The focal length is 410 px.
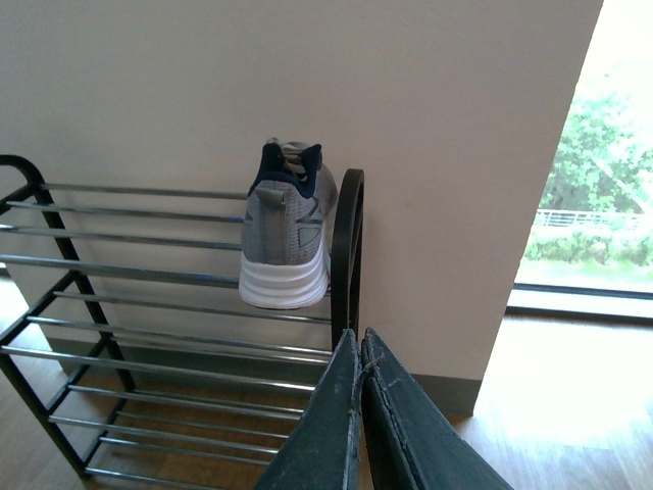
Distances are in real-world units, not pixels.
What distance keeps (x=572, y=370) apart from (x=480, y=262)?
605 mm

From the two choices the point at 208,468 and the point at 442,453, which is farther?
the point at 208,468

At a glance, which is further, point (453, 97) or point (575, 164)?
point (575, 164)

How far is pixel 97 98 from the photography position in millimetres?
523

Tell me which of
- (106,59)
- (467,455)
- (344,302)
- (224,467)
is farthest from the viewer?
(224,467)

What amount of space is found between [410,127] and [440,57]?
83mm

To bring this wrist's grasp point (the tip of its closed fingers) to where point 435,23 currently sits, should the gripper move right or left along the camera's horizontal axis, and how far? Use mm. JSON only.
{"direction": "right", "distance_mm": 109}

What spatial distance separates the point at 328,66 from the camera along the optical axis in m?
0.468

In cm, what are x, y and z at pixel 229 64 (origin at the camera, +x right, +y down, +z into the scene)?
(-11.6, -21.9, 47.9)

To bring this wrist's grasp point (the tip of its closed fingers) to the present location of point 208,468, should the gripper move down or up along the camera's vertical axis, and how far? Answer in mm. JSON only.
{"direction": "down", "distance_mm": 395}

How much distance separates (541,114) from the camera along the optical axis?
0.478 metres

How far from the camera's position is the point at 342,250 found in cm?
37.5

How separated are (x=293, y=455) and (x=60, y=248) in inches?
28.10

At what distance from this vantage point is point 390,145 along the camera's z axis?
20.24 inches

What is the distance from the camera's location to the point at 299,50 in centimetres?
46.1

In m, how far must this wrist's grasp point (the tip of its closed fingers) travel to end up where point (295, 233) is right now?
0.232

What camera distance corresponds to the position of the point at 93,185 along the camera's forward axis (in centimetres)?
60.0

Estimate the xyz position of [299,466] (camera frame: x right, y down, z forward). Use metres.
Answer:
(-0.004, 0.032, 0.060)

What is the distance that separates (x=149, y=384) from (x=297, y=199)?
0.763 metres

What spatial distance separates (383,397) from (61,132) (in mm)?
641

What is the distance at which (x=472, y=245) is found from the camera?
0.591 metres

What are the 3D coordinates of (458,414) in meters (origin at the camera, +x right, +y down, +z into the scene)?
(0.275, 0.344, 0.842)

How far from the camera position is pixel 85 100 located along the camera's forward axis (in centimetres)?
52.6

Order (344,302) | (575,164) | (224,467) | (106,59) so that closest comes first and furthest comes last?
(344,302)
(106,59)
(224,467)
(575,164)

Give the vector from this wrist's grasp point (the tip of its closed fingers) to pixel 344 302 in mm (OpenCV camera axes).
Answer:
(9, 29, 292)

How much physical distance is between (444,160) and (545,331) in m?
0.825

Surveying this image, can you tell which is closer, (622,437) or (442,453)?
(442,453)
